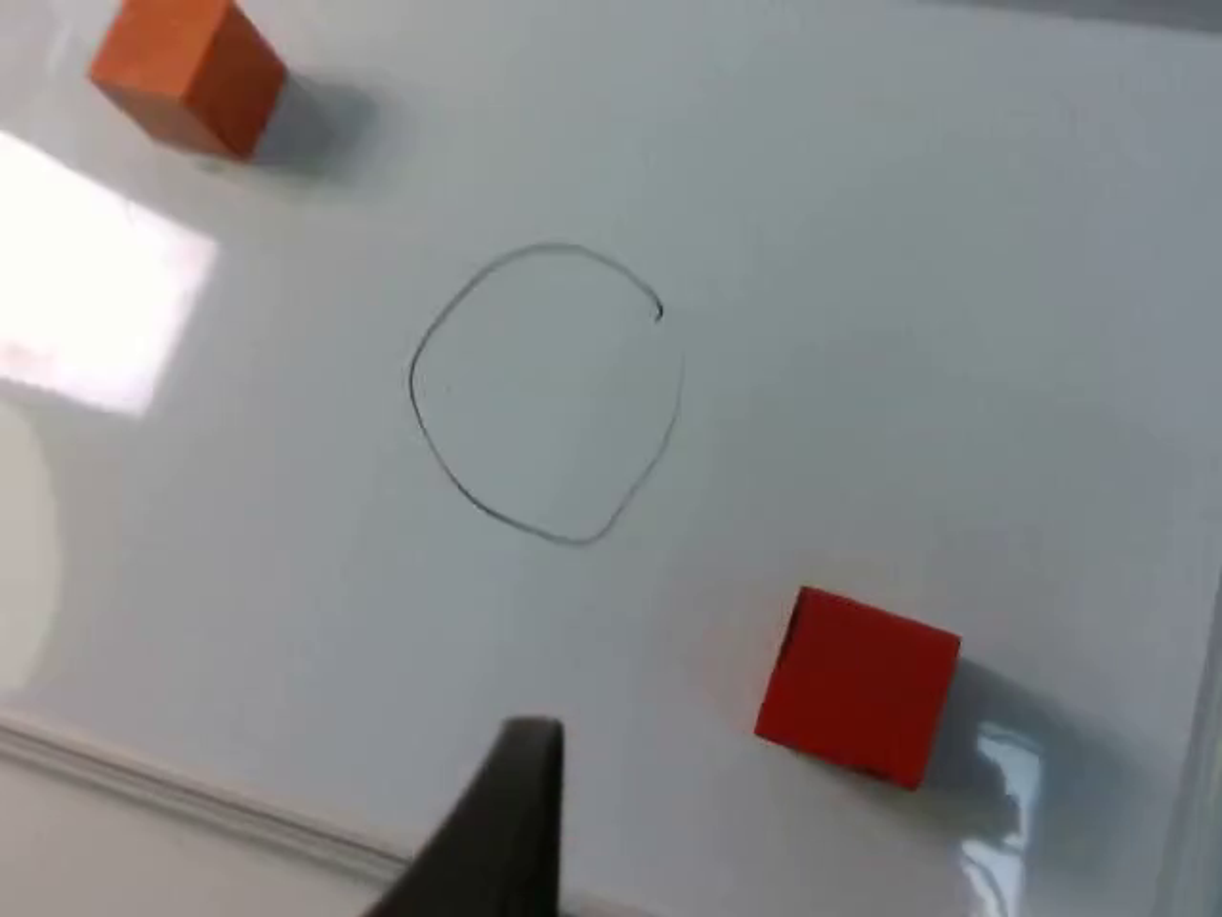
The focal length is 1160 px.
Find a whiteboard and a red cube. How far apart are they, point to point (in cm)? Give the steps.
Whiteboard: pixel (923, 228), depth ≈ 42.8 cm
Red cube: pixel (860, 686), depth ≈ 34.1 cm
Offset in the image plane ≈ 15.9 cm
Depth offset = 42.8 - 34.1 = 8.7 cm
Straight-line distance = sqrt(offset in the image plane^2 + depth offset^2) = sqrt(15.9^2 + 8.7^2) = 18.1 cm
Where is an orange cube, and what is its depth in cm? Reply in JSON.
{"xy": [188, 67], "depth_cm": 44.9}
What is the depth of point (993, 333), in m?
0.413
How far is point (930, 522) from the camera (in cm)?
40.1
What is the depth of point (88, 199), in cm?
50.8
